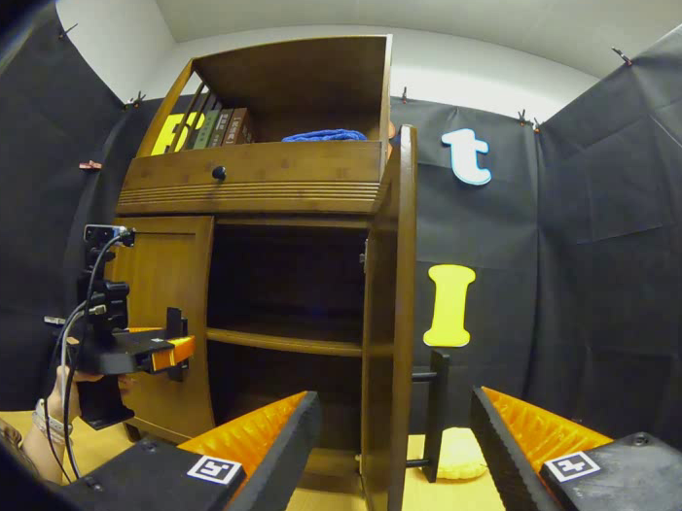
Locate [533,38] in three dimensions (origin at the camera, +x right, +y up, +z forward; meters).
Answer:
(1.375, 1.933, 1.479)

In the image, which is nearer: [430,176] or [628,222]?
[628,222]

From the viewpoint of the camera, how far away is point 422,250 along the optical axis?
1007mm

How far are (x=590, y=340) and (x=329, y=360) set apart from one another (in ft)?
2.44

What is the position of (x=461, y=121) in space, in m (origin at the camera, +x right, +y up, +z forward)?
(0.478, 0.633, 1.108)

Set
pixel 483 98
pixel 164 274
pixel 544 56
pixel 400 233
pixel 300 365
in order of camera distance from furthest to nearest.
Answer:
pixel 544 56 > pixel 483 98 > pixel 300 365 > pixel 164 274 > pixel 400 233

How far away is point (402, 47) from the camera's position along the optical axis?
1637mm

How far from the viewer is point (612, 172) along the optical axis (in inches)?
24.36

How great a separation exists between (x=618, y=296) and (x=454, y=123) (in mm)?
958

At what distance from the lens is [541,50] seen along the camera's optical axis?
62.00 inches

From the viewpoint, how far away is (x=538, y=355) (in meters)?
0.88

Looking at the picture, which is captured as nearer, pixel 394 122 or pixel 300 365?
pixel 300 365

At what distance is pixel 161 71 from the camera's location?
1.70 m

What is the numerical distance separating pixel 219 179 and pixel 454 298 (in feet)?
2.70

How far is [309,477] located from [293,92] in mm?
1094

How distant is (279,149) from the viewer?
0.51 metres

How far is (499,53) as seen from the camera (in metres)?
1.62

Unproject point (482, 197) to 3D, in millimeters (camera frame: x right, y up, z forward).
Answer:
(506, 241, 1027)

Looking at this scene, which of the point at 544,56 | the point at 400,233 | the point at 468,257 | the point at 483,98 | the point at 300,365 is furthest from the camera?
the point at 544,56

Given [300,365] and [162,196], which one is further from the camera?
[300,365]

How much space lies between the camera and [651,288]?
0.46 metres

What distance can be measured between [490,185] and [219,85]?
3.411 feet

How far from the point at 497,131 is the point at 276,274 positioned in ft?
3.55
